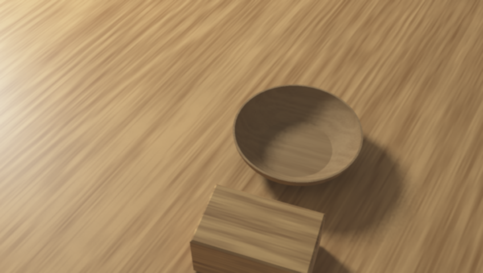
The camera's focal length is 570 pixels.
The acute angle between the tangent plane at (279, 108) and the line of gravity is 52 degrees.
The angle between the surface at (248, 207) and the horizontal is 0 degrees.
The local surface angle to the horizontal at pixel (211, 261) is 90 degrees.
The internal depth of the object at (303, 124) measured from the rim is 2cm.
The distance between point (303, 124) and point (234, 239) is 14cm.
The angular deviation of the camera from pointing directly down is 41 degrees.
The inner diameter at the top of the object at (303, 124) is 9cm.
